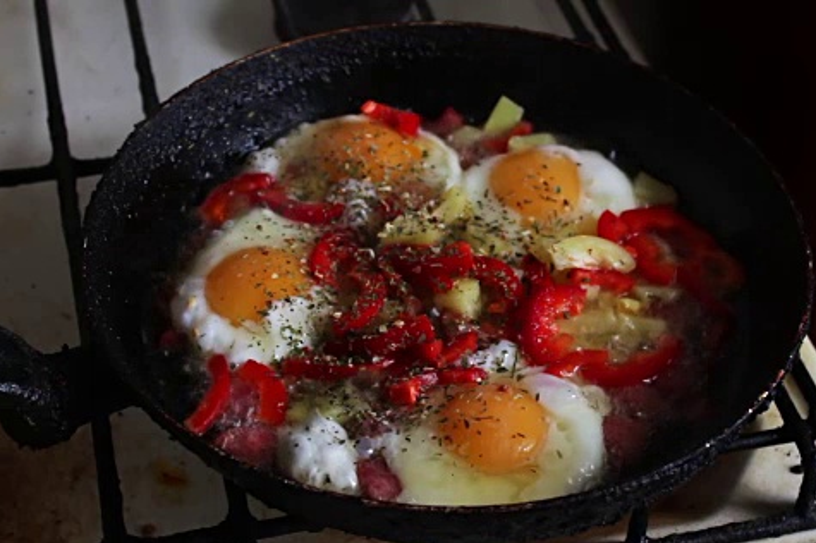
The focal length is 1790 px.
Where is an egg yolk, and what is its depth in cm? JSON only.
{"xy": [495, 428], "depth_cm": 65.2}
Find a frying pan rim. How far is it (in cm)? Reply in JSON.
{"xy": [478, 511], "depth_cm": 58.7}
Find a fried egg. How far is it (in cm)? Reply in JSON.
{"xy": [502, 444], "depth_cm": 65.0}
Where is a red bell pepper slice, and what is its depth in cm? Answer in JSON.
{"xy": [328, 368], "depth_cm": 68.3}
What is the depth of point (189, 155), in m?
0.753
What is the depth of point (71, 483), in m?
0.704
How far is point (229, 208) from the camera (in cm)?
75.0
